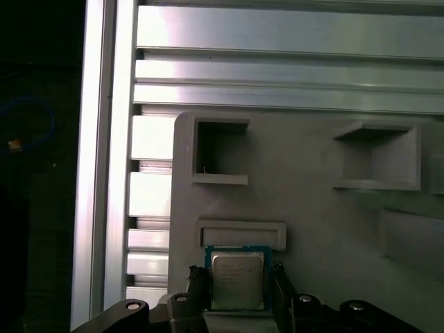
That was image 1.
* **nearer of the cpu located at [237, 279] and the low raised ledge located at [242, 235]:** The cpu.
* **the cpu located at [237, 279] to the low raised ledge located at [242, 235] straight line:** 3.2 cm.
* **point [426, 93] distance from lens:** 19.5 cm.
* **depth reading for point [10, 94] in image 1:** 106.3 cm.
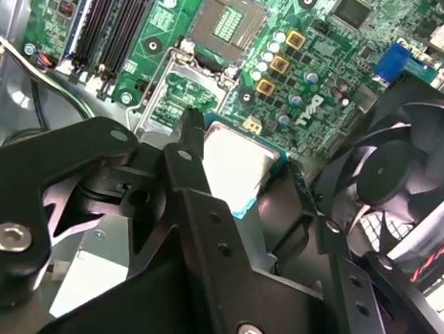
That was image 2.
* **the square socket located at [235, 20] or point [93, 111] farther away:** Point [93, 111].
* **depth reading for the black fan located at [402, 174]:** 18.6 cm.
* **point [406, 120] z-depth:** 21.8 cm.
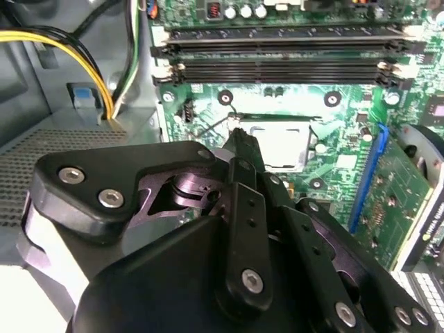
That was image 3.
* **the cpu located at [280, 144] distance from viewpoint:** 21.1 cm.
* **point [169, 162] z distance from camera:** 9.8 cm.
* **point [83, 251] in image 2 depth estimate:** 16.6 cm.
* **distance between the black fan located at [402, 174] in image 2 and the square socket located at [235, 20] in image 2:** 14.4 cm.
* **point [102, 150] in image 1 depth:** 19.4 cm.
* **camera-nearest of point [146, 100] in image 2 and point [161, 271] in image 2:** Point [161, 271] in image 2.
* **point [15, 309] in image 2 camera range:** 6.3 cm.
